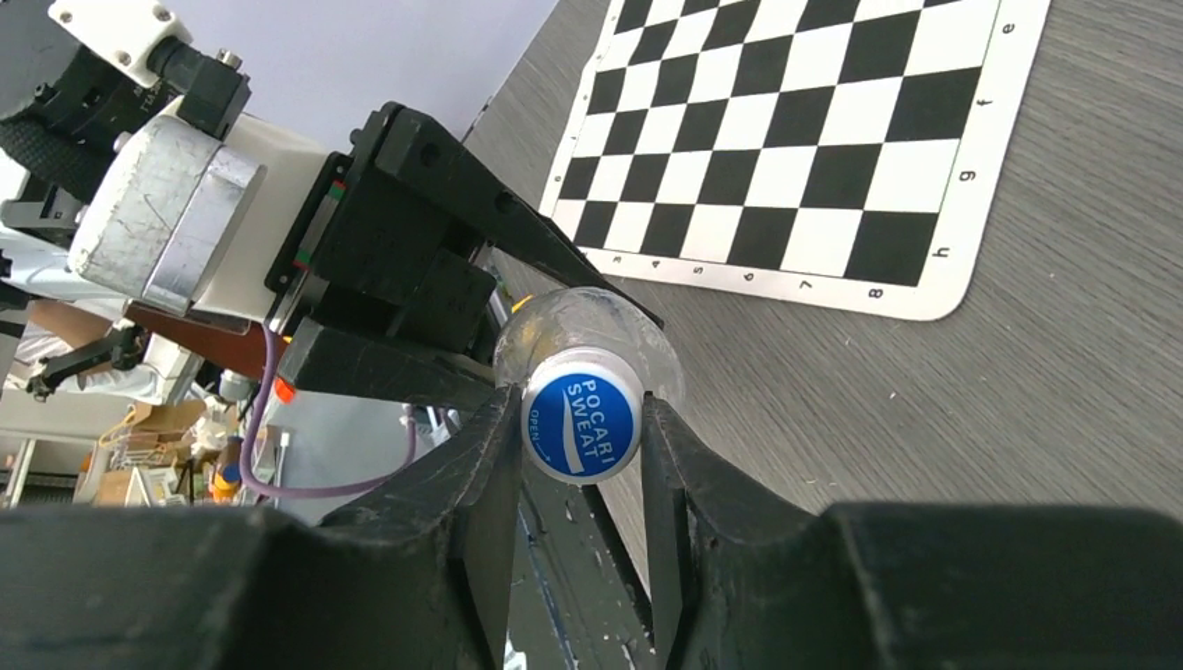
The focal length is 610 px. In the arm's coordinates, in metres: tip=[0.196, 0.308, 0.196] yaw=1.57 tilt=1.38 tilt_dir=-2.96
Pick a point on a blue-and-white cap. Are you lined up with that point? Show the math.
Blue-and-white cap: at (585, 390)
Spot straight below the gripper: (582, 404)
Gap right in the picture ≈ 0.010 m
Gap up in the picture ≈ 0.000 m
Picture right, in the arm's axes = (cos(yaw), sin(yaw)) = (cos(1.57), sin(1.57)) = (0.001, 1.000)
Picture up, in the arm's axes = (-sin(yaw), cos(yaw)) = (-1.000, 0.001)
Move = gap right × picture right + gap up × picture up = 0.010 × (0.001, 1.000) + 0.000 × (-1.000, 0.001) = (0.000, 0.010) m
New position = tip + move = (0.196, 0.308) + (0.000, 0.010) = (0.196, 0.318) m
Length of the move = √(0.000² + 0.010²) = 0.010 m
Lined up (within 0.02 m)? 0.010 < 0.02, so yes
